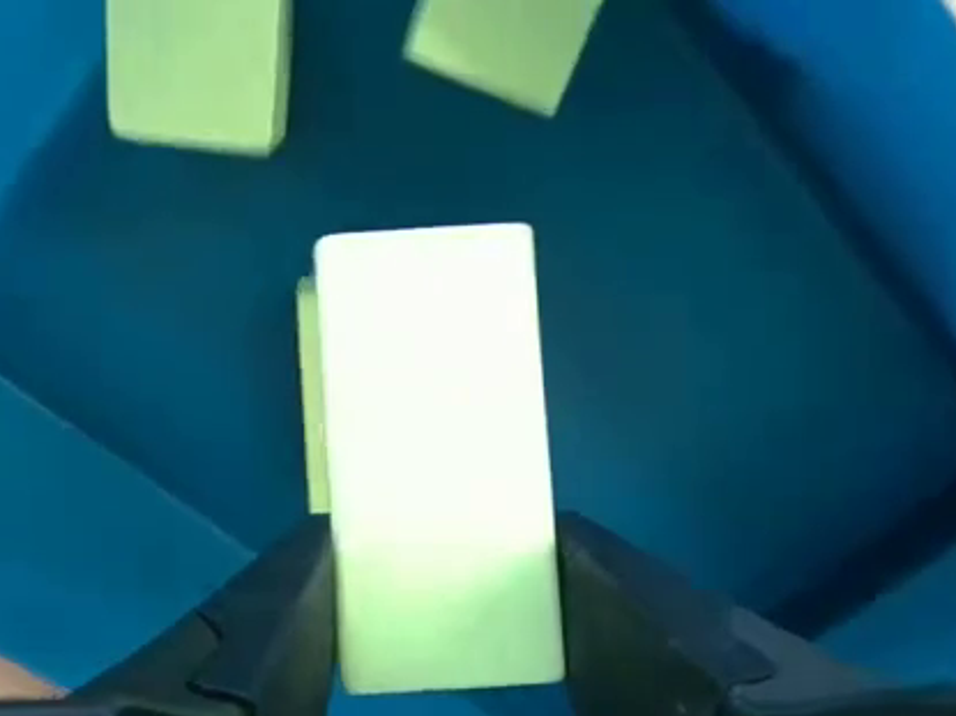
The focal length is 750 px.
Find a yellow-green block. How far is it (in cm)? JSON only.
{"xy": [199, 49], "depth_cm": 12.9}
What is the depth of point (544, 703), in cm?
24.9
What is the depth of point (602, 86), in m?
0.163
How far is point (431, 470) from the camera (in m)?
0.095
